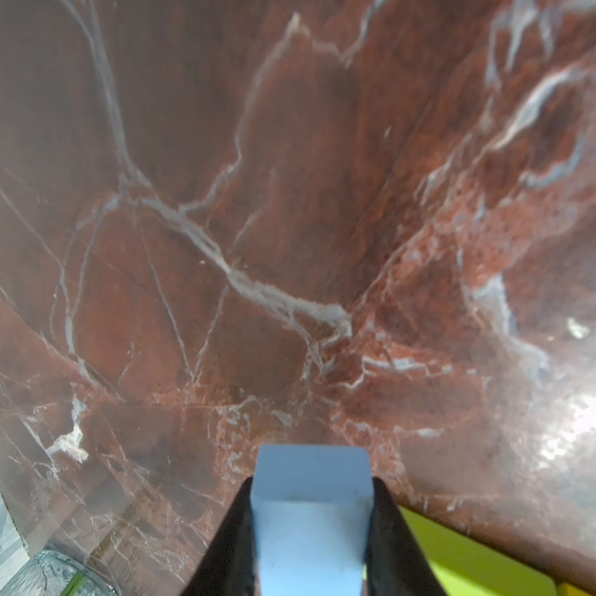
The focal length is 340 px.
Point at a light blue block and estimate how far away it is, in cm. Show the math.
Pixel: (313, 489)
Endpoints: (254, 520), (369, 520)
Apparent size = 369 - 254 = 115 px
Physical size: about 2.6 cm
Distance = focal length * physical size / apparent size = 340 * 2.6 / 115 = 7.7 cm
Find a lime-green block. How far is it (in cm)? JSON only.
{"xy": [472, 569], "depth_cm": 11.3}
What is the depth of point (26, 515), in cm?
30.4
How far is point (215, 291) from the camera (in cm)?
11.3
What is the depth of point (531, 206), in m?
0.073
